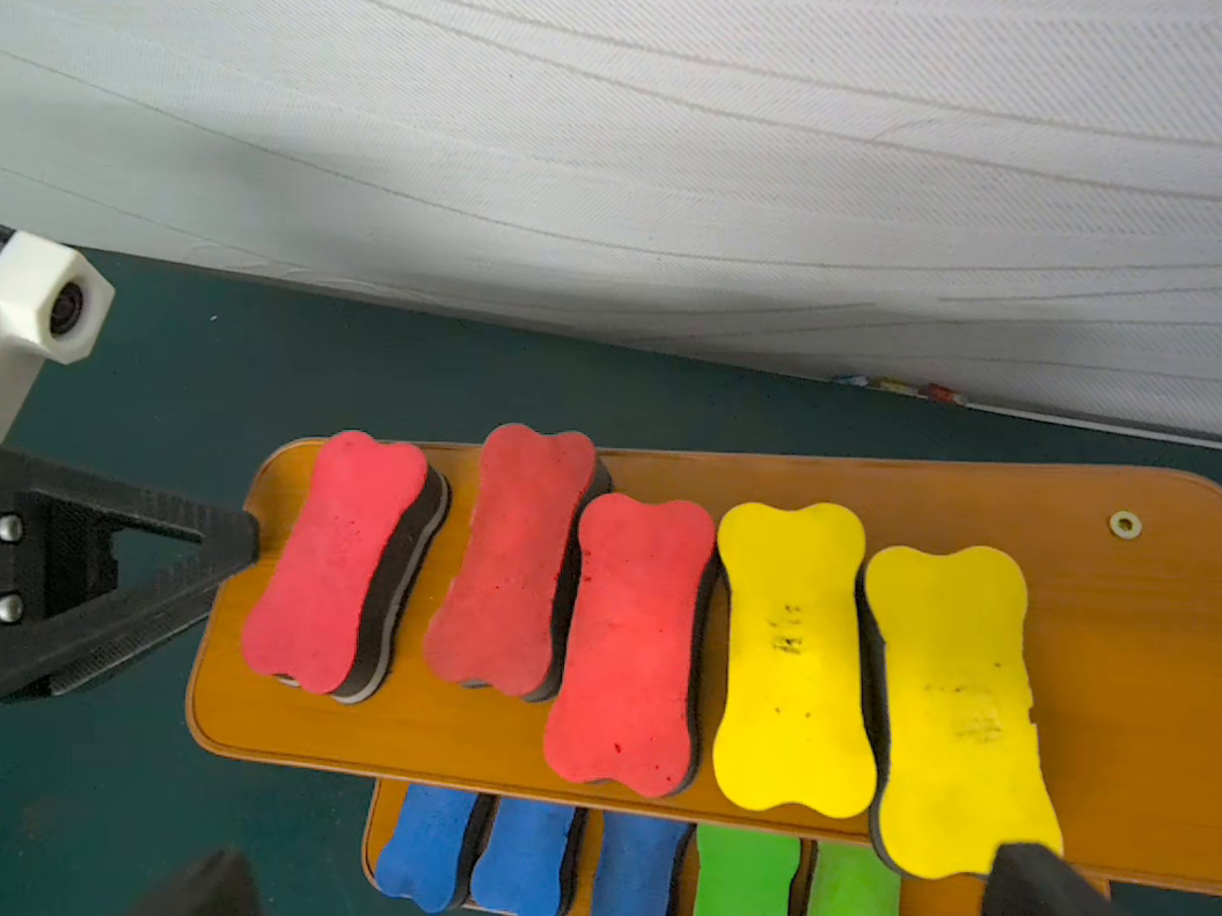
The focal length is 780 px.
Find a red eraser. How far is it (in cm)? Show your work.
Pixel: (627, 719)
Endpoints: (569, 638), (698, 652)
Apparent size = √((698 − 569)² + (652 − 638)²) = 130 px
Real size ≈ 3.3 cm
Depth = focal length × real size ÷ apparent size = 780 × 3.3 ÷ 130 = 19.8 cm
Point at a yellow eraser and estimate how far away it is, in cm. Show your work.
Pixel: (789, 739)
Endpoints: (729, 659), (860, 661)
Apparent size = √((860 − 729)² + (661 − 659)²) = 131 px
Real size ≈ 3.0 cm
Depth = focal length × real size ÷ apparent size = 780 × 3.0 ÷ 131 = 17.9 cm
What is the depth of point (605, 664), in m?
0.196
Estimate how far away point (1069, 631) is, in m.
0.191
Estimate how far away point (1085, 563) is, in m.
0.196
